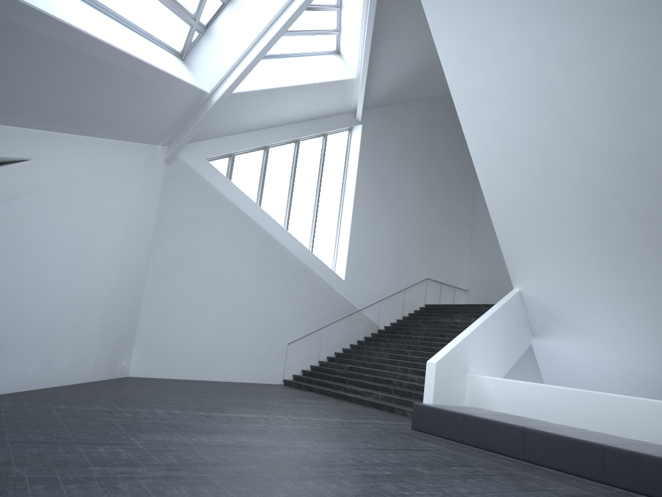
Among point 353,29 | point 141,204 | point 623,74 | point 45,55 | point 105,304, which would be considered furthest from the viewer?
point 353,29

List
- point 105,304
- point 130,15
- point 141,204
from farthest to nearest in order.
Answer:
point 141,204
point 105,304
point 130,15

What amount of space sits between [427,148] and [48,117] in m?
17.7

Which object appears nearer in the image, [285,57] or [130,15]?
[130,15]

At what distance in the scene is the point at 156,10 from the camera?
11.1 metres

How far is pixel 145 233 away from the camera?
14328 millimetres

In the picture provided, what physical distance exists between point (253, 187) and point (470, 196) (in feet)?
41.8

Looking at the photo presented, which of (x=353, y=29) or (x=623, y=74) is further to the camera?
(x=353, y=29)

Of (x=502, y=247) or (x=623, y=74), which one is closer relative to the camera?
(x=623, y=74)

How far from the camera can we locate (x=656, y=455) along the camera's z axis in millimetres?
6258

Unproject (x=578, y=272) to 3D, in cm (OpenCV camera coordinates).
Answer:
(626, 60, 1452)

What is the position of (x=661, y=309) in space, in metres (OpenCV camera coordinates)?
(7.53, 1.38, 13.05)

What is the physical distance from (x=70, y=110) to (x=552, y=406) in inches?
420

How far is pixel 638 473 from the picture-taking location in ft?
20.8

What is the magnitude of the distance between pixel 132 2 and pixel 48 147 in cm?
301

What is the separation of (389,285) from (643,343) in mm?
9650

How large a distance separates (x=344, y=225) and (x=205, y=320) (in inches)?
272

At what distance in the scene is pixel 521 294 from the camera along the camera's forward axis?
17.5 m

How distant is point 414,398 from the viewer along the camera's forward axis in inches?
545

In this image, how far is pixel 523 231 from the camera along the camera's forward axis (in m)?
15.2

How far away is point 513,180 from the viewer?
14.0 m

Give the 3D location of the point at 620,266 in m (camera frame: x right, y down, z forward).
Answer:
(6.65, 0.42, 13.15)

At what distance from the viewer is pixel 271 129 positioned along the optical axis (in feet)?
59.1
